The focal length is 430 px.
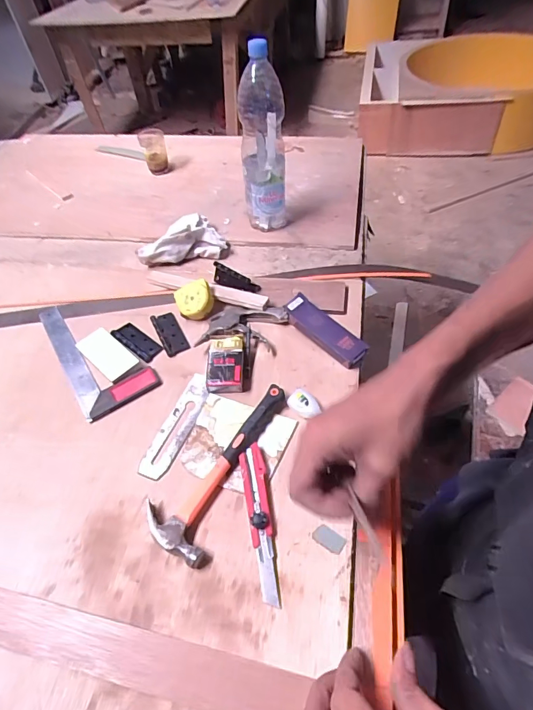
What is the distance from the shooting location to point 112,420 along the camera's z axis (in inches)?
25.89

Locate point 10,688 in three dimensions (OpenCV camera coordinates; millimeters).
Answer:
(-275, 359, 456)

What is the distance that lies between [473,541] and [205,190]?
0.977 meters

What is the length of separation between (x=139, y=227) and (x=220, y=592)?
0.796 m

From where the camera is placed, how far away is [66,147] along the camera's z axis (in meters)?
1.279

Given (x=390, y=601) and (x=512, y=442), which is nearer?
(x=390, y=601)

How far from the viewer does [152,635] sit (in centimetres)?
47.7

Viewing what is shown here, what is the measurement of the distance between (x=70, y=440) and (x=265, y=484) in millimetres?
308

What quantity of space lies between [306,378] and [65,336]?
45.4 centimetres

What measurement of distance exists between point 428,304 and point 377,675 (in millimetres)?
1818

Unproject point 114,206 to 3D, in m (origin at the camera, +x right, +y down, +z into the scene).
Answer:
(-0.388, -0.378, 1.082)

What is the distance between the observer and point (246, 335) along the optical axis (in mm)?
739

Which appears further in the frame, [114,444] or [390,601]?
[114,444]

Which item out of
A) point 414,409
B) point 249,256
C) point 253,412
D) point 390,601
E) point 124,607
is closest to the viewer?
point 414,409

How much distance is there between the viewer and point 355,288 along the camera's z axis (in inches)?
31.76

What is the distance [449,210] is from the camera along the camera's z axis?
2374 millimetres

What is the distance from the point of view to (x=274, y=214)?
0.914 meters

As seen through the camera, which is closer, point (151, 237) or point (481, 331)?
point (481, 331)

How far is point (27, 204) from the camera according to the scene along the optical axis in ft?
3.675

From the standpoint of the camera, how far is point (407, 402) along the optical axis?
0.308 m

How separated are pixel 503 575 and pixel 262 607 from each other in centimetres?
26.9

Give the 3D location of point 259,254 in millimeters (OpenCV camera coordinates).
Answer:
(-14, -215, 916)

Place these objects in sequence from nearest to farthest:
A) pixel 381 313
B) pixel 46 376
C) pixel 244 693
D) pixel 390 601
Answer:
pixel 390 601, pixel 244 693, pixel 46 376, pixel 381 313
